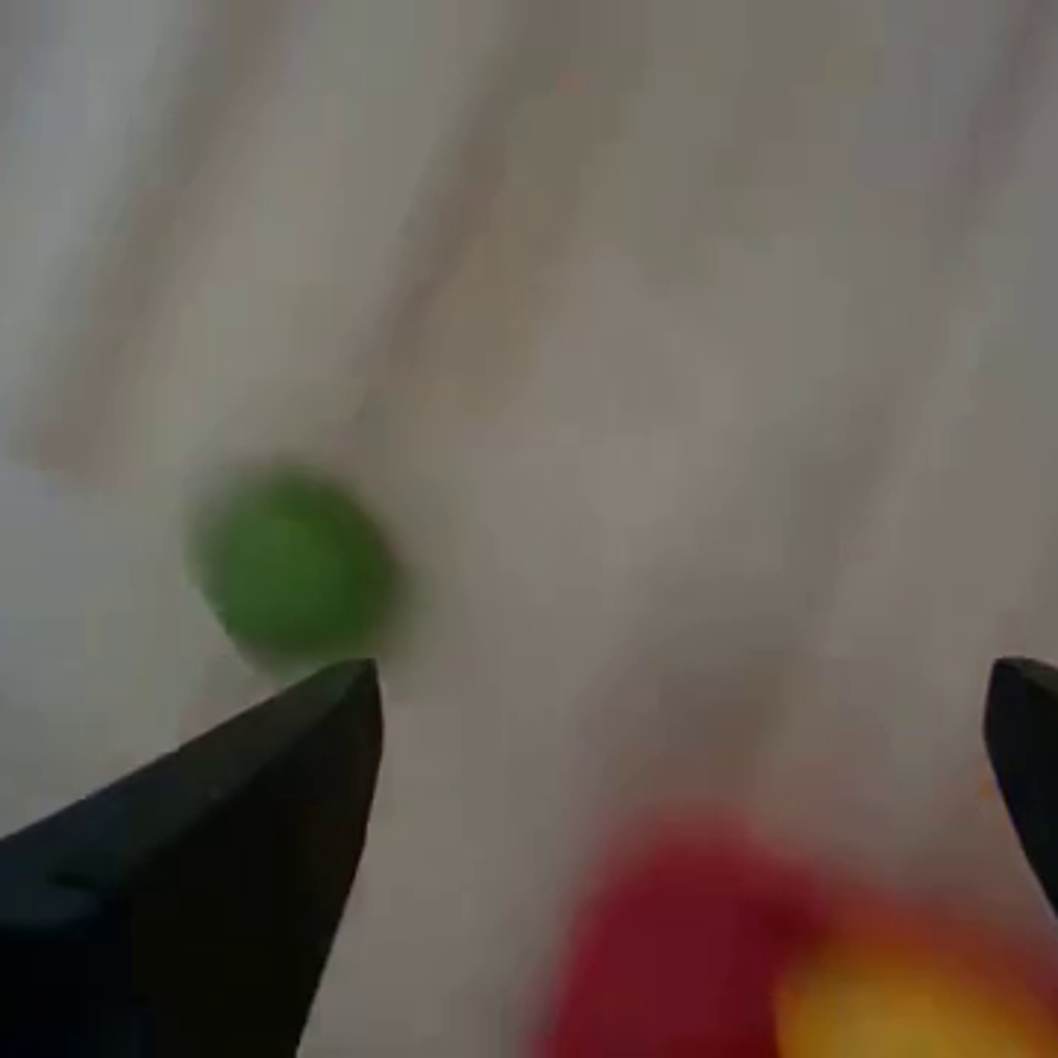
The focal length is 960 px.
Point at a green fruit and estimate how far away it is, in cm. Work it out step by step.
Location: (298, 574)
Edge pixels: (213, 610), (378, 527)
Apparent size = √((378 - 213)² + (610 - 527)²) = 185 px
Actual size ≈ 4.3 cm
Depth = focal length × actual size / apparent size = 960 × 4.3 / 185 = 22.3 cm
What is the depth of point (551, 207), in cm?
26.0
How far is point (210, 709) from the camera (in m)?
0.255
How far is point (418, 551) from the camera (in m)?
0.256
